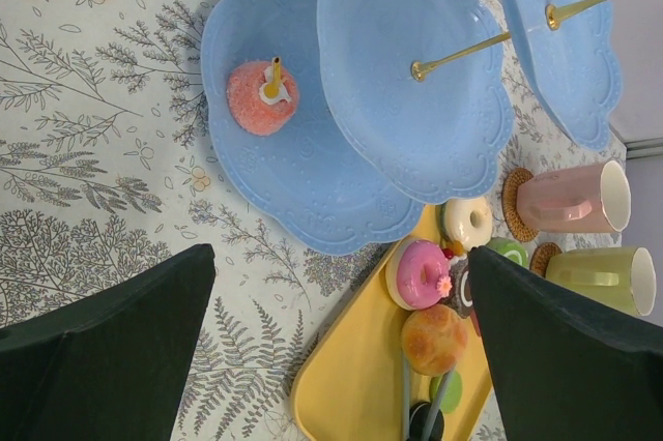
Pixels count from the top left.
What horizontal direction, left or right, takes the green cookie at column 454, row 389 to the yellow tray at column 347, row 383 in this picture?
Answer: left
Should the robot move its gripper left or right to get away from the pink doughnut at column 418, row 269?
Answer: left
Is the Euclidean distance from the gripper fingertips to the orange bun greater than 40 cm? True or false?
Answer: false
